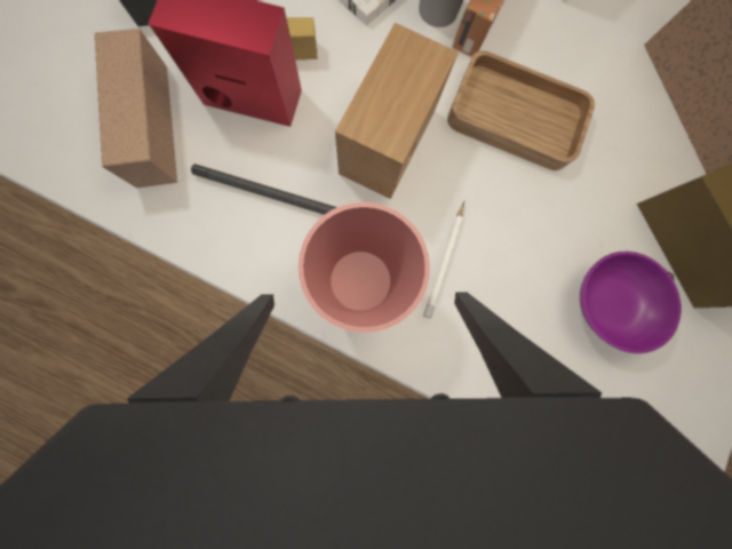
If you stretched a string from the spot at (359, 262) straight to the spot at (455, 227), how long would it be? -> About 3 in
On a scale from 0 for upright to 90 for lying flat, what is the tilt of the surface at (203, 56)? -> About 0 deg
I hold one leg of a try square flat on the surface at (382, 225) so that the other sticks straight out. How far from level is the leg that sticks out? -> About 9 deg
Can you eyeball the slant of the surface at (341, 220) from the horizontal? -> About 81 deg
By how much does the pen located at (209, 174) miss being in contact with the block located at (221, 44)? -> About 2 in
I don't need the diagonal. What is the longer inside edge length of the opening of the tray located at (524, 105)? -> About 4 in
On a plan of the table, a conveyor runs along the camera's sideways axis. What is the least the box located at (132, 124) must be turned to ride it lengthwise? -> About 80 deg
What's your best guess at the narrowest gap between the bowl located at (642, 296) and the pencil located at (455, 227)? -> About 4 in
